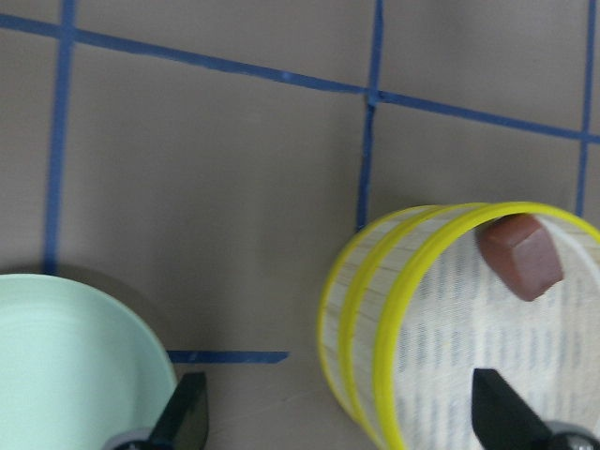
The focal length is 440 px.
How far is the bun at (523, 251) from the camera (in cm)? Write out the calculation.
True size ≈ 4.7 cm
Opposite edges: (496, 273), (547, 233)
Apparent size = sqrt((547 - 496)^2 + (273 - 233)^2) = 65 px
Distance from the camera = focal length * true size / apparent size = 440 * 4.7 / 65 = 31.8 cm
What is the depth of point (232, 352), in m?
0.36
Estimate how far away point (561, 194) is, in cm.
44.5
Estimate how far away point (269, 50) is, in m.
0.36
